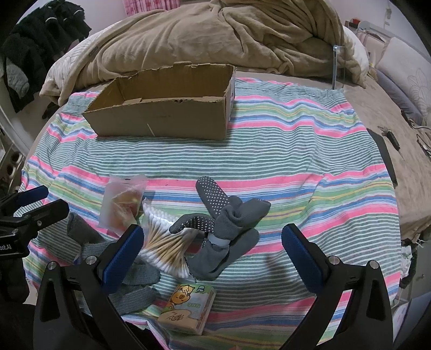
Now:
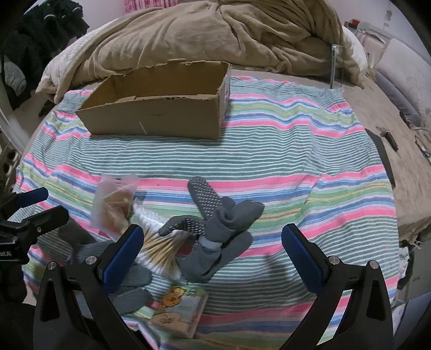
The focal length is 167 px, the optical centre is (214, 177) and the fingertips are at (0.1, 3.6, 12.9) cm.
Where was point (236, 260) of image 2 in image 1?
[243, 257]
